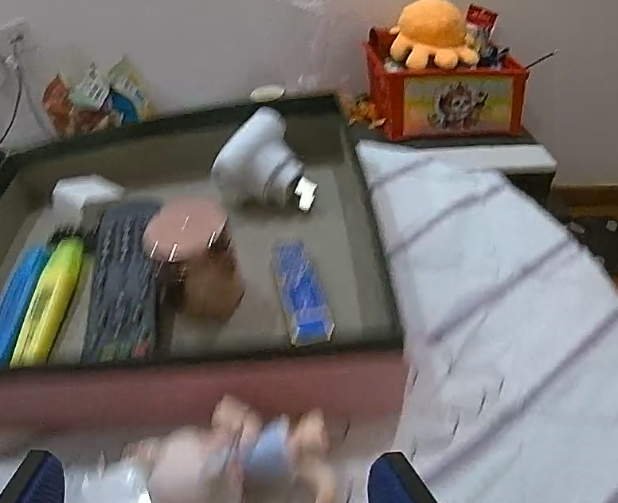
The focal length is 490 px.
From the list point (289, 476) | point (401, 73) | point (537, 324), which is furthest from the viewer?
point (401, 73)

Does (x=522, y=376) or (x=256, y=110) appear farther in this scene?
(x=256, y=110)

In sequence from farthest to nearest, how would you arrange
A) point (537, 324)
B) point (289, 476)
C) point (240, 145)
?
1. point (240, 145)
2. point (537, 324)
3. point (289, 476)

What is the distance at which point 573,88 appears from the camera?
3.982 ft

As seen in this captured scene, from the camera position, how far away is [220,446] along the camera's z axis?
0.18 m

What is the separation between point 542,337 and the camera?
0.25 metres

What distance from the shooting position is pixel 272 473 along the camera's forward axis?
0.18 m

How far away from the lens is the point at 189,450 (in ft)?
0.58

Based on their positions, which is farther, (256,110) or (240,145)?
(256,110)

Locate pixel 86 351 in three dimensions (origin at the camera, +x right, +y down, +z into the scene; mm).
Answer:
(-120, 53, 244)

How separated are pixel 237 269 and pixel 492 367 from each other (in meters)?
0.15

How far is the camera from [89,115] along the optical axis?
1032 millimetres

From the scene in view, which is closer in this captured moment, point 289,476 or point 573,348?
point 289,476

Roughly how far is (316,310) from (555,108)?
1313 mm

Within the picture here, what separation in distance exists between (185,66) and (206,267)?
3.278 ft

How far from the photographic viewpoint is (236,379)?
199 millimetres

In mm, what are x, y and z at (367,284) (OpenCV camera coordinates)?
(33, 18, 277)

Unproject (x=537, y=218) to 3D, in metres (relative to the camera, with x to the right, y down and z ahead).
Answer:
(0.163, -0.028, 0.322)

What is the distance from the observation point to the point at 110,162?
0.38m

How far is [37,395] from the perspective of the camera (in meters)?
0.20

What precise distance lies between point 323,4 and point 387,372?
0.90m

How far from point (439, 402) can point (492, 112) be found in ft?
3.08

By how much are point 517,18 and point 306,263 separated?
3.764ft
